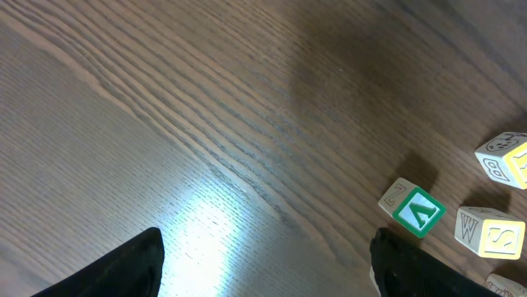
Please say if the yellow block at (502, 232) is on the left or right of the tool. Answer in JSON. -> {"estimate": "right"}
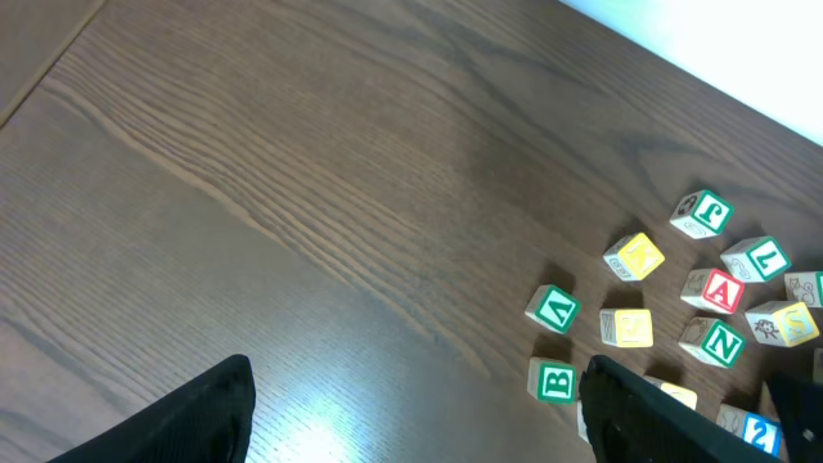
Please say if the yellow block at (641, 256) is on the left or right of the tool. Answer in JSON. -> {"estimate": "right"}
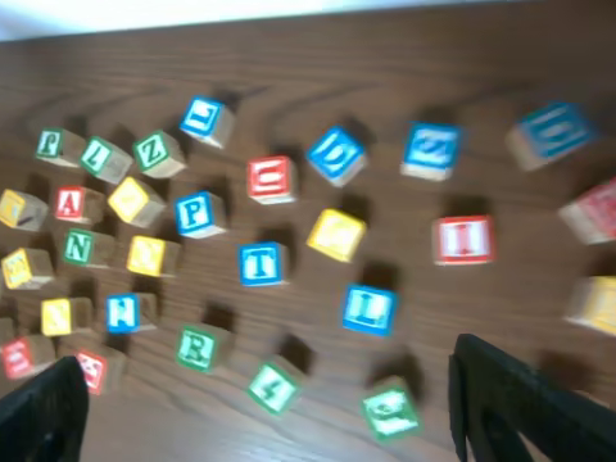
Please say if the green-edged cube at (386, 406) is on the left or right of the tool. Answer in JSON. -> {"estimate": "right"}
